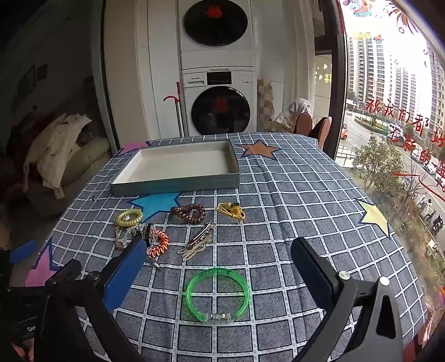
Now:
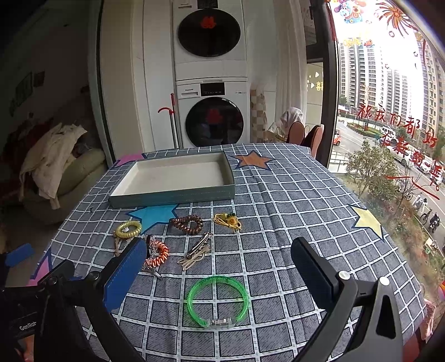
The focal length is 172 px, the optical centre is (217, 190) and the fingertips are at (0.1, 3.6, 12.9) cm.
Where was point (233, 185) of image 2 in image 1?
[238, 174]
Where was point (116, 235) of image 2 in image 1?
[116, 223]
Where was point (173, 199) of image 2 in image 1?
[176, 187]
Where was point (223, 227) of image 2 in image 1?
[226, 217]
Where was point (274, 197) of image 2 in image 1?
[280, 188]
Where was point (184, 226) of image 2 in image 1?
[186, 215]
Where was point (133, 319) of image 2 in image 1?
[130, 310]
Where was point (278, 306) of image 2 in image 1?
[280, 302]
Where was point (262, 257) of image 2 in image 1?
[265, 250]
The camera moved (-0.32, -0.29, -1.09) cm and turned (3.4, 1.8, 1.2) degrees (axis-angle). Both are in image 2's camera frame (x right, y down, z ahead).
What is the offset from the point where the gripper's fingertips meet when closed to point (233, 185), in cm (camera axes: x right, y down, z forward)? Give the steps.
Match in image 1: (238, 174)
Lens distortion: small
Without the rotation = (238, 174) rotated by (-3.4, -1.8, -1.2) degrees = (232, 184)
Shift in x = 232 - 233 = -1 px, too small to triangulate
Depth ≈ 35.2 cm
Right of the camera = (x - centre x) · depth / focal length = (233 - 217) · 35.2 / 172 = 3.3 cm
Down from the camera = (y - centre y) · depth / focal length = (185 - 190) · 35.2 / 172 = -1.0 cm
Offset = (right, down, depth) - fingertips = (3.3, -1.0, 35.2) - (0.1, 3.6, 12.9) = (3.2, -4.6, 22.3) cm
Between the fingers? no
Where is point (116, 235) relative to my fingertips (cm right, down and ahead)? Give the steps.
Match in image 1: (116, 223)
Lens distortion: too large to triangulate
Depth ≈ 27.9 cm
Right of the camera ≈ -19.4 cm
Down from the camera ≈ 8.6 cm
Offset = (right, down, depth) - fingertips = (-19.4, 8.6, 27.9) - (0.1, 3.6, 12.9) = (-19.5, 5.0, 15.0) cm
Between the fingers? no
